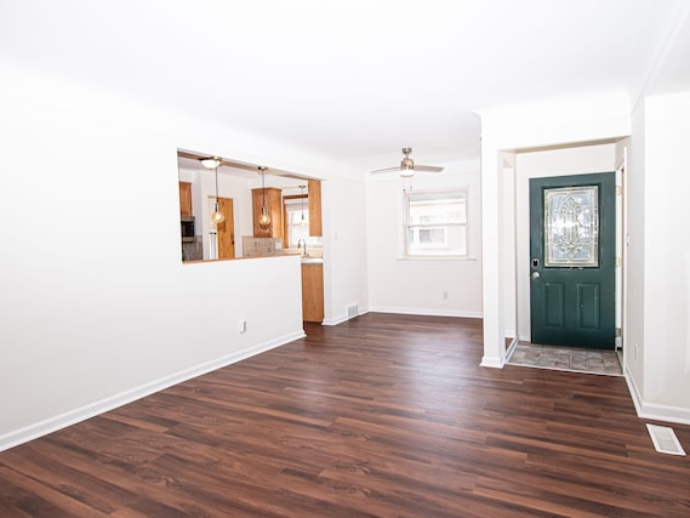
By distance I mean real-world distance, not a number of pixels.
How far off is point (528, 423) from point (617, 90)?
2.68 m

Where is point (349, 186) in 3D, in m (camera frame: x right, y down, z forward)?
(0.08, -1.15, 7.20)

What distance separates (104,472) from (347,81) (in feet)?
9.79

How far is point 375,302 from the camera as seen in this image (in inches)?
310

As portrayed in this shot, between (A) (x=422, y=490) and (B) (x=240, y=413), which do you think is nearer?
(A) (x=422, y=490)

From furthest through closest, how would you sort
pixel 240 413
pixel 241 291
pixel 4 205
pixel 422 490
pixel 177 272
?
pixel 241 291 > pixel 177 272 > pixel 240 413 > pixel 4 205 > pixel 422 490

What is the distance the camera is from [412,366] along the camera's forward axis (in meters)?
4.48

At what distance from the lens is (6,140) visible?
2880mm

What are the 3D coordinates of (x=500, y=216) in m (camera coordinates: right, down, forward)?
(1.50, -0.41, 4.39)

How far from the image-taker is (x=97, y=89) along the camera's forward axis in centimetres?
334

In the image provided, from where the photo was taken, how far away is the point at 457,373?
4.24 metres

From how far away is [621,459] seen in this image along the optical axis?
8.46ft

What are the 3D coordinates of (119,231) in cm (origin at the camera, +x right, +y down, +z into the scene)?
(-178, -22, 357)

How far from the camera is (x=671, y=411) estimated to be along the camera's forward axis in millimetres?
3072

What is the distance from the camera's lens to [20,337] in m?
2.95

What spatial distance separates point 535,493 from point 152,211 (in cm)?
341

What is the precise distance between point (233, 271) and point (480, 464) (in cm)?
314

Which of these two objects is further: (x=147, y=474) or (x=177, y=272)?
(x=177, y=272)

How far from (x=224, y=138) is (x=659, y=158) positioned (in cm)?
368

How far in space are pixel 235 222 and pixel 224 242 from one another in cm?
38

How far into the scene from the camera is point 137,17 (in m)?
2.36

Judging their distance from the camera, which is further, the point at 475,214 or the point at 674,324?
the point at 475,214

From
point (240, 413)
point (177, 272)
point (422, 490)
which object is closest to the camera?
point (422, 490)
